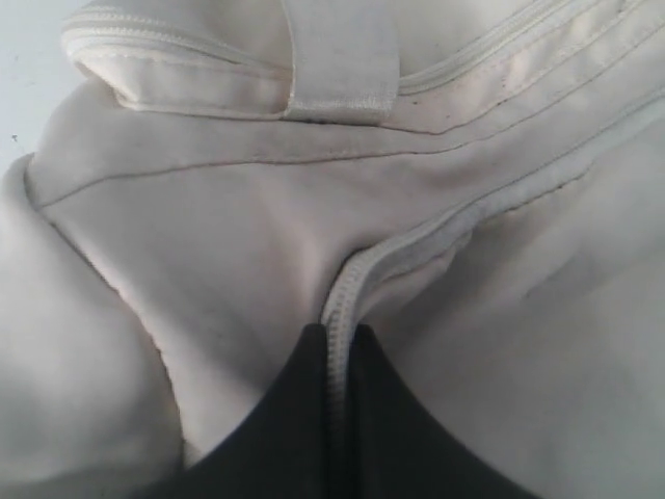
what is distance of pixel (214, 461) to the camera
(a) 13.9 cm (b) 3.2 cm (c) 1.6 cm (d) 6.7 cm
(d)
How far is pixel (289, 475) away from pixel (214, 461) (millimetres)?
11 mm
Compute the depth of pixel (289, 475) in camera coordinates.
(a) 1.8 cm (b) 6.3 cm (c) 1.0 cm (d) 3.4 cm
(b)
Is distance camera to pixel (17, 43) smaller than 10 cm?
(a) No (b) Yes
(a)
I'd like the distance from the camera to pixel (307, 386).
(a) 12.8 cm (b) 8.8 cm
(b)
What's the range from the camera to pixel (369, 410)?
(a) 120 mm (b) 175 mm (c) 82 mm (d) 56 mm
(c)
